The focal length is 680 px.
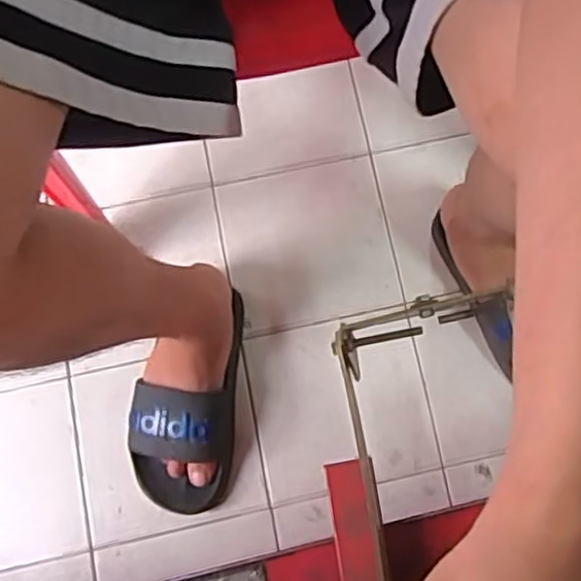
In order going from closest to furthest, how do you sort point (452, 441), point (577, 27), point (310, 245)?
point (577, 27) → point (452, 441) → point (310, 245)

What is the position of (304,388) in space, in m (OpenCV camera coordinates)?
(0.022, 0.116, 0.788)

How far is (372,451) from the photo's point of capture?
76.5cm

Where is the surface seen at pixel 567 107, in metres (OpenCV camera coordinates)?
(0.103, -0.068, 0.242)

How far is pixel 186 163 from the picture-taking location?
89.6cm

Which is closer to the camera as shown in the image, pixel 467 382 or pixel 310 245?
pixel 467 382

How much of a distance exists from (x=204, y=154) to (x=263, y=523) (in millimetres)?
453

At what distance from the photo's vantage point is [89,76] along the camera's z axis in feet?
1.35

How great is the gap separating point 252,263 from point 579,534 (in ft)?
2.19

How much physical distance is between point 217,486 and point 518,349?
0.58 m

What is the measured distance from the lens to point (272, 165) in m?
0.89

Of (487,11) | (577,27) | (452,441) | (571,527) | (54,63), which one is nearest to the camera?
(571,527)

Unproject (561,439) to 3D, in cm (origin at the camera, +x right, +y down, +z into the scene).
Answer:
(9.4, 5.2, 21.7)

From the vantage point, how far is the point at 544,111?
0.823 feet

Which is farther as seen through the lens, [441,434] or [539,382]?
[441,434]

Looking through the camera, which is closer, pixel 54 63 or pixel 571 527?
pixel 571 527

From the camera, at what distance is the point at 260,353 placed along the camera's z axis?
81.4cm

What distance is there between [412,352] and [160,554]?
0.36m

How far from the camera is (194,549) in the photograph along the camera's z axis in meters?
0.77

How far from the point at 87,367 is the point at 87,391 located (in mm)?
34

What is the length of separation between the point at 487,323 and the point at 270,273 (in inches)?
10.63

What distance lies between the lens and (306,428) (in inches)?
30.64

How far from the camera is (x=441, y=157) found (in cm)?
83.2
